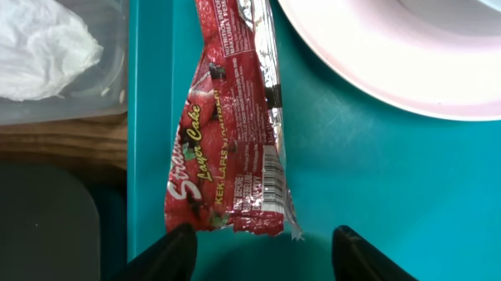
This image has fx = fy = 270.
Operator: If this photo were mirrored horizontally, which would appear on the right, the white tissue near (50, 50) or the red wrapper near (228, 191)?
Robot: the white tissue
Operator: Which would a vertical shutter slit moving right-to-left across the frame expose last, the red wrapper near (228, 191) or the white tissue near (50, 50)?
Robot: the white tissue
